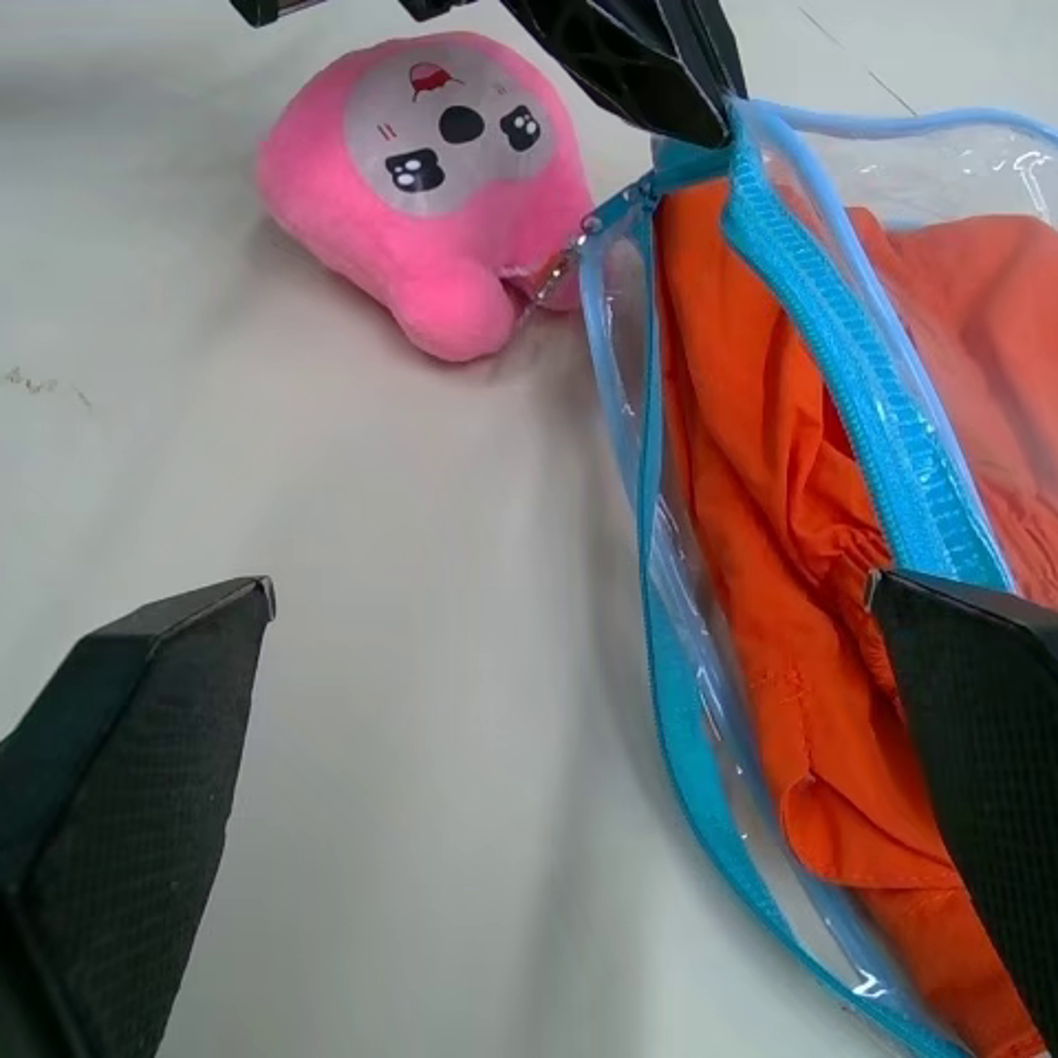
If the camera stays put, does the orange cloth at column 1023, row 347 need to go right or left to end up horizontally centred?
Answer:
left
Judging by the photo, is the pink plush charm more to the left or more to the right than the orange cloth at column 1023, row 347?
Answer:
left
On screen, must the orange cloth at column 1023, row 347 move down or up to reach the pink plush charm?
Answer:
up
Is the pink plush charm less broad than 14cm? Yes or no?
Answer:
Yes.
